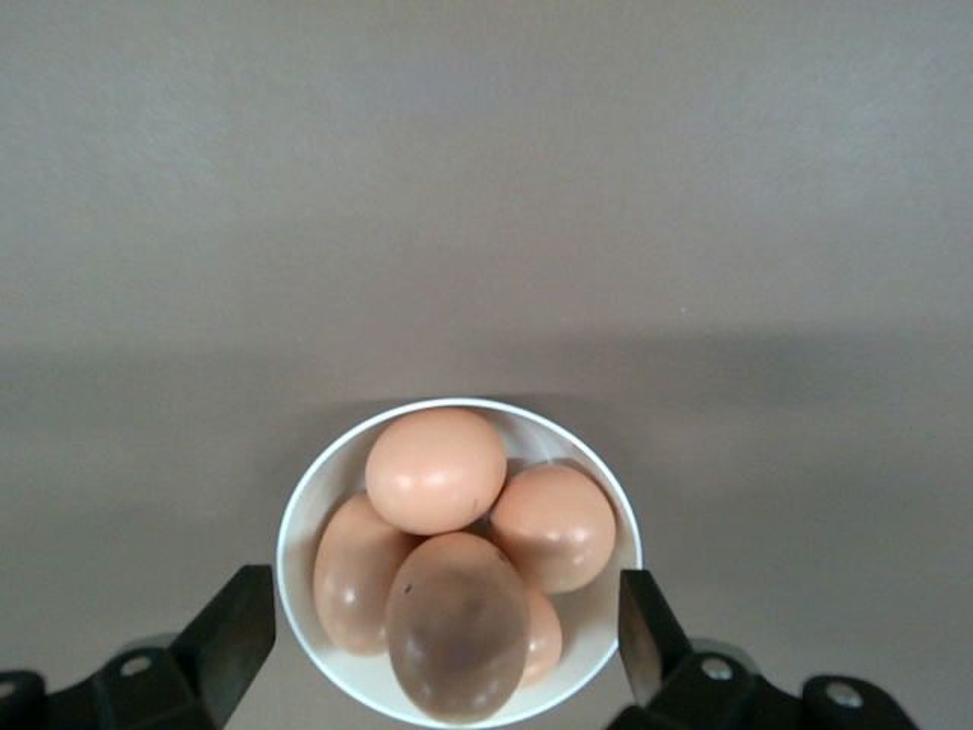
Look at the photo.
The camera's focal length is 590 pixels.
forward end effector travel left to the bowl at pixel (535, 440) = 1.8 inches
side shift to align with the bowl = 1.1 inches right
jaw tip to the brown egg at pixel (458, 601) distance = 0.2 inches
